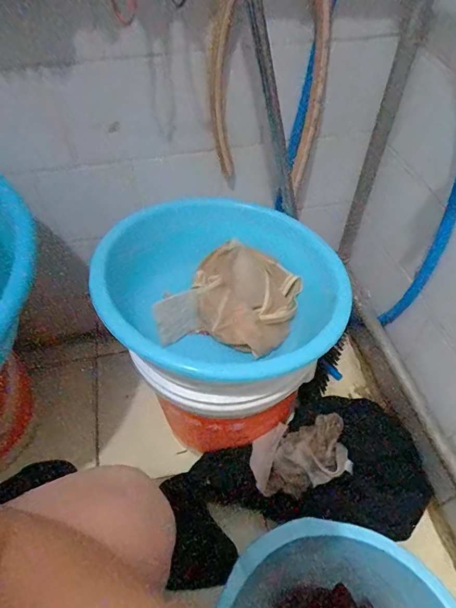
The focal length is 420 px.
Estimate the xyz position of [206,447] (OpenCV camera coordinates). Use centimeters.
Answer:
(-3.7, 25.1, 72.7)

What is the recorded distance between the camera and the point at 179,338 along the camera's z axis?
0.596 meters

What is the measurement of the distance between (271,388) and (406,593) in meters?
0.340

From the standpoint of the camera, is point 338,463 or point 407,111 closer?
point 407,111

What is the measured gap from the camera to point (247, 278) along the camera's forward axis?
63.2 centimetres

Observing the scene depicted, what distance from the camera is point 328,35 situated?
587 millimetres

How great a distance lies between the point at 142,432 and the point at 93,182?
1.607 feet

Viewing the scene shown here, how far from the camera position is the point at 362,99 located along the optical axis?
71.6 centimetres

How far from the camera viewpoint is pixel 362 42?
0.633m

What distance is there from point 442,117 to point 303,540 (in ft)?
2.100

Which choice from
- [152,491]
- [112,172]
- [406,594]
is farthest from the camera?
[112,172]

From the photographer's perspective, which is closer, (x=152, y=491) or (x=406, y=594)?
(x=152, y=491)

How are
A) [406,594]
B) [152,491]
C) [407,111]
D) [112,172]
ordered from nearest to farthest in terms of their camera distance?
[152,491]
[406,594]
[407,111]
[112,172]

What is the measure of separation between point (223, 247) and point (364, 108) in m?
0.357

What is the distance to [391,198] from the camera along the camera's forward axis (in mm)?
723

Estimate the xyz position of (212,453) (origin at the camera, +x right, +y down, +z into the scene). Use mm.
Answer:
(-28, 268, 747)

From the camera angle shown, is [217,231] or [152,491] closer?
[152,491]

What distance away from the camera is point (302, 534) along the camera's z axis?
601 millimetres

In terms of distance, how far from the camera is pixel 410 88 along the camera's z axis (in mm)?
609

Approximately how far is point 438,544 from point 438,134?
2.229 ft

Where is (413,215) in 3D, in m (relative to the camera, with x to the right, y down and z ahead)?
(0.309, -0.147, 0.694)

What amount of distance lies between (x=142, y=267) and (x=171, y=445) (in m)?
0.412

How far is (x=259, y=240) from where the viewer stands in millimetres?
680
